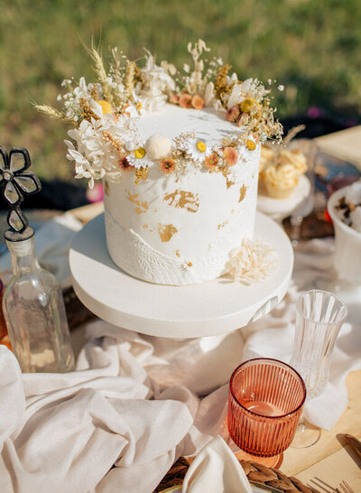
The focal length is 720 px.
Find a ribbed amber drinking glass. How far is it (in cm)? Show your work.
Position in the image: (264, 405)
Edges: (259, 456), (270, 358)
Size in the image = √((270 - 259)² + (456 - 358)²) = 99 px
Real size ≈ 9.7 cm
Depth = focal length · real size / size in the image = 720 · 9.7 / 99 = 70.5 cm
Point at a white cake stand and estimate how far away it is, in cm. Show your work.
Position in the image: (174, 301)
Edges: (73, 286), (284, 293)
Size in the image = √((284 - 73)² + (293 - 286)²) = 211 px
Real size ≈ 22.0 cm
Depth = focal length · real size / size in the image = 720 · 22.0 / 211 = 75.1 cm
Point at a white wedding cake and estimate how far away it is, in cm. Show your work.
Position in the image: (171, 162)
Edges: (115, 51), (211, 278)
Size in the image = √((211 - 115)² + (278 - 51)²) = 246 px
Real size ≈ 25.1 cm
Depth = focal length · real size / size in the image = 720 · 25.1 / 246 = 73.5 cm
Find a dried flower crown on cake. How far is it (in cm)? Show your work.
Position in the image: (150, 94)
Edges: (40, 110), (274, 110)
Size in the image = 274 - 40 = 234 px
Real size ≈ 23.6 cm
Depth = focal length · real size / size in the image = 720 · 23.6 / 234 = 72.6 cm
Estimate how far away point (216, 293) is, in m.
0.760
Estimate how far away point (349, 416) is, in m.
0.783
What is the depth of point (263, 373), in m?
0.737
